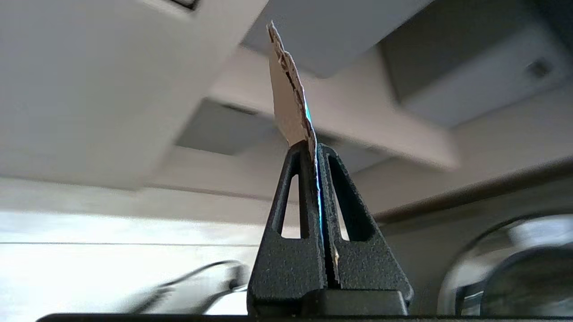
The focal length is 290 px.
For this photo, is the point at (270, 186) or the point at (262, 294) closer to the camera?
point at (262, 294)
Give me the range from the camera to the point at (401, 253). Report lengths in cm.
90.6
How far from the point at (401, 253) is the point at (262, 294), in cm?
94.7
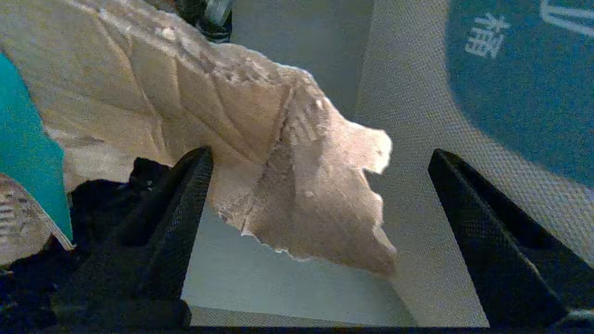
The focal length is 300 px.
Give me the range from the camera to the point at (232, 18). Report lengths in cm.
36.6
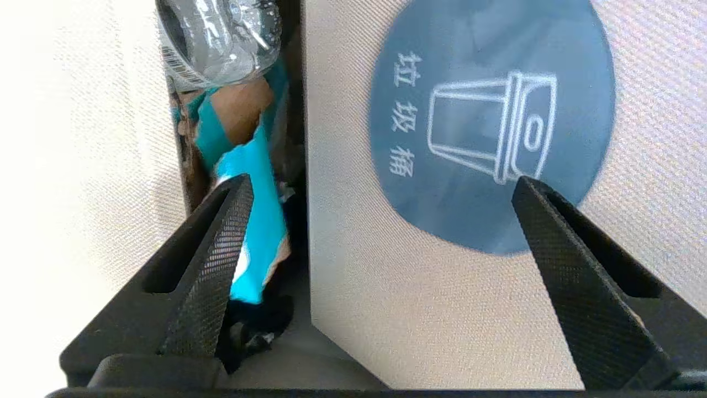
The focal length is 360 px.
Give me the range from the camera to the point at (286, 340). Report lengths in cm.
28.7
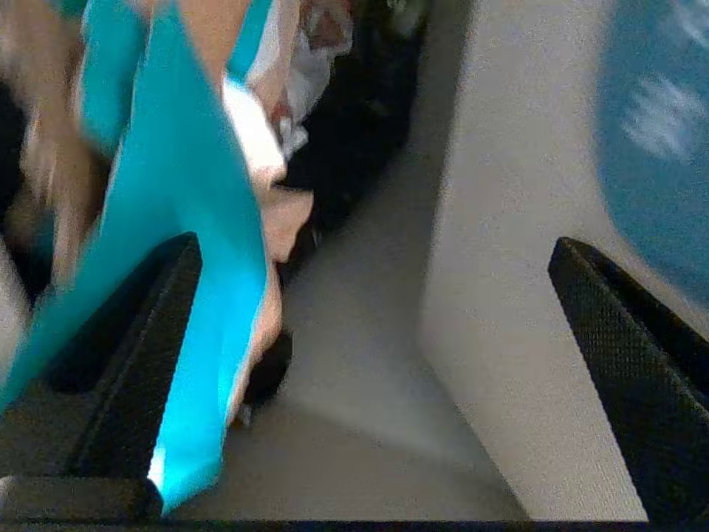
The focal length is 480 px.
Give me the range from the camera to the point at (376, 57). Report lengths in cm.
47.7
